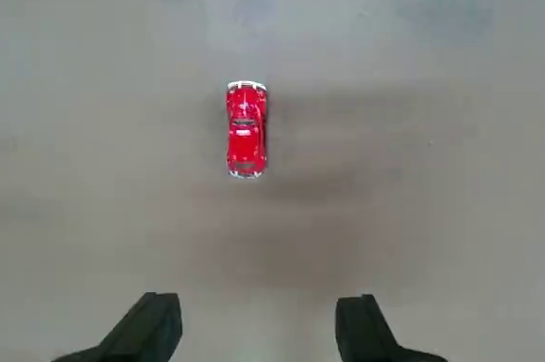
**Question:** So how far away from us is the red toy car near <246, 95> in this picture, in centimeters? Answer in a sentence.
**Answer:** Relative to the camera, the red toy car near <246, 95> sits at a depth of 40.7 cm.

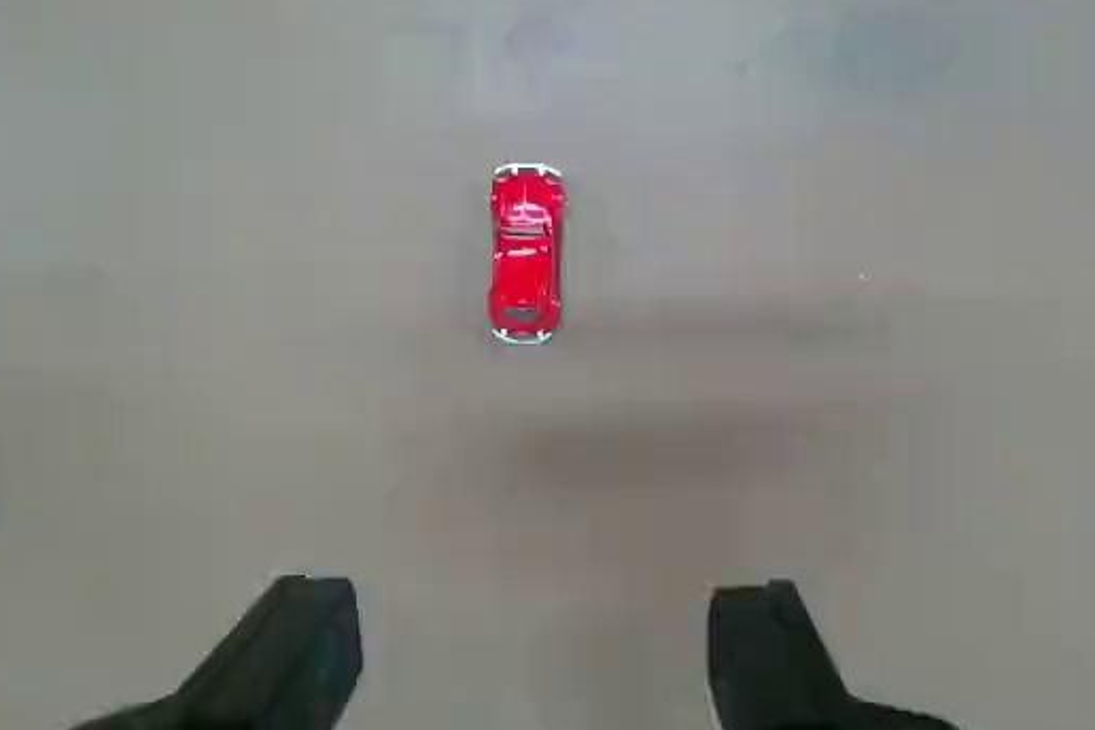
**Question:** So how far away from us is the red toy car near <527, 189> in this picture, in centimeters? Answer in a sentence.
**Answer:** Relative to the camera, the red toy car near <527, 189> sits at a depth of 51.6 cm.

